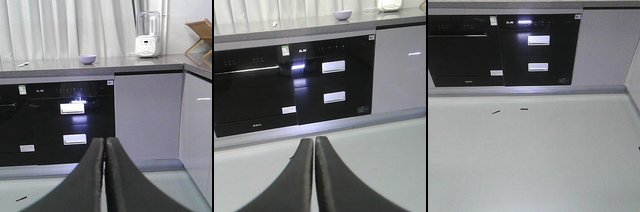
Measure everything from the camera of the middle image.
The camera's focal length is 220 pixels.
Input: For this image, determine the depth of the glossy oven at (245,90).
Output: 1.42 metres.
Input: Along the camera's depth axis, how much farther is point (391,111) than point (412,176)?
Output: 0.48 metres.
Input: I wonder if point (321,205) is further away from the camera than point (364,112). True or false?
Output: False.
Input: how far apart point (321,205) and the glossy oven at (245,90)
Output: 1.42 metres.
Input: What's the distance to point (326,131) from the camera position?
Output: 1.73 metres.
